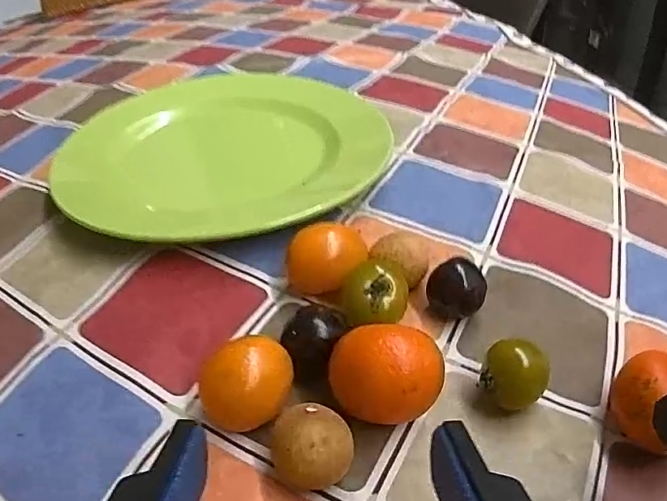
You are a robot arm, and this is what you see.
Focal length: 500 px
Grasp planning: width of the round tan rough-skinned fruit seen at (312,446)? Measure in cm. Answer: 2.7 centimetres
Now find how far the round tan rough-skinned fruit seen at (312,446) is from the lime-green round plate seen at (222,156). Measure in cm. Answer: 22.2 centimetres
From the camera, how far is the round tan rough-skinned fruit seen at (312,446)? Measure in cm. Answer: 15.1 centimetres
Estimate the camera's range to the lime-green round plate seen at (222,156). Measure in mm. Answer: 311 millimetres
